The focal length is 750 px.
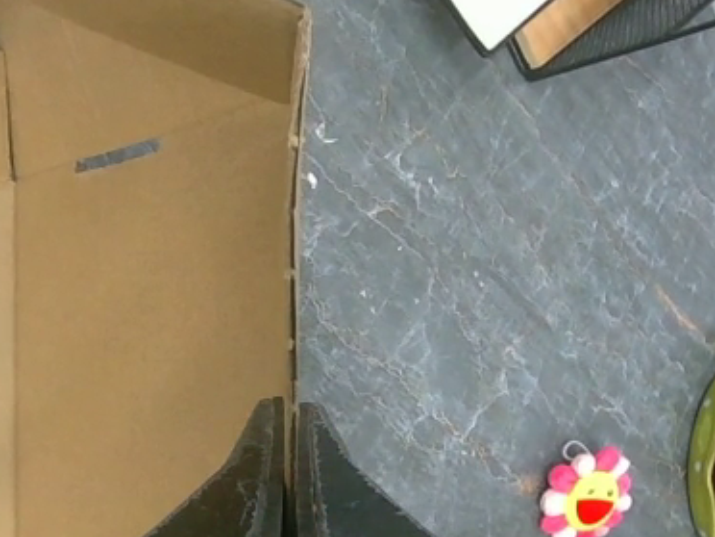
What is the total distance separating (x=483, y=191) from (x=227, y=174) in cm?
27.8

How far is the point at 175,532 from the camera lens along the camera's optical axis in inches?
3.22

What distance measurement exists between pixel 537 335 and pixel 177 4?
344mm

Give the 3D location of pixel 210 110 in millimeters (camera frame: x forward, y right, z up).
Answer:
(186, -37, 39)

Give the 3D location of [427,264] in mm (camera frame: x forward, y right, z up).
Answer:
(417, 38, 2)

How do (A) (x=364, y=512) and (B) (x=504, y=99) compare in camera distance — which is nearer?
(A) (x=364, y=512)

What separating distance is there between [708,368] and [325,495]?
0.534m

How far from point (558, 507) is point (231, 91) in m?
0.364

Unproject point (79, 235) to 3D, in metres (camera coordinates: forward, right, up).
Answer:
(0.246, -0.093, 0.011)

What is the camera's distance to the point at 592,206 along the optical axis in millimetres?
491

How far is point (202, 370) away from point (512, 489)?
0.312 m

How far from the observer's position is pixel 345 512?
0.088 m

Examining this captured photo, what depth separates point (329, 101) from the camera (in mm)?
384

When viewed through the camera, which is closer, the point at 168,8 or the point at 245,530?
the point at 245,530

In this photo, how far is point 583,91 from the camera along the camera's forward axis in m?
0.486

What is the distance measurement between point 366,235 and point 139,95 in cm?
19.9

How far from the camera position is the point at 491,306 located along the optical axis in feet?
1.451

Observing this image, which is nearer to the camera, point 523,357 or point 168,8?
point 168,8

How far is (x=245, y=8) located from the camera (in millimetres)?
156

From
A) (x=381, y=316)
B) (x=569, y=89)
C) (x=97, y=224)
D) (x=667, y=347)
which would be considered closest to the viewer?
(x=97, y=224)

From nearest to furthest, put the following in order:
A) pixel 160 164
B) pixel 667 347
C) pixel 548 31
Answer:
pixel 160 164 → pixel 548 31 → pixel 667 347

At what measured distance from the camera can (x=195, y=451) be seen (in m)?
0.191

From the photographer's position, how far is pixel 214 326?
18.6 centimetres
